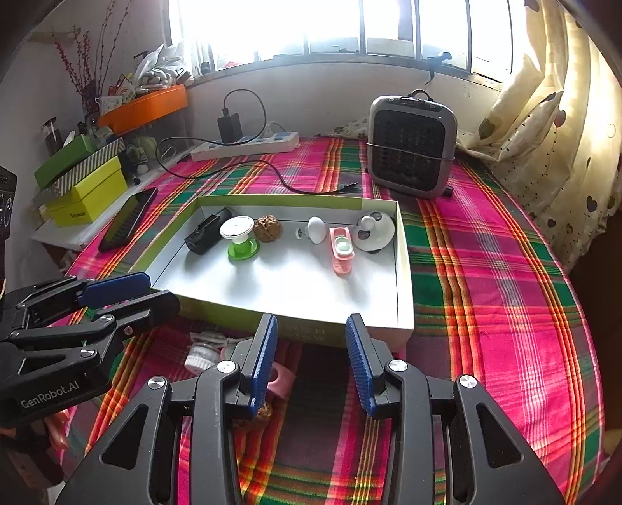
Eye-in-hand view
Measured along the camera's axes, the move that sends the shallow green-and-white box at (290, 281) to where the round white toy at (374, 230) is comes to 7.8 cm to the right, 4.7 cm up and 1.1 cm forward.
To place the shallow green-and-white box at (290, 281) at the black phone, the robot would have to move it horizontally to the left in the image.
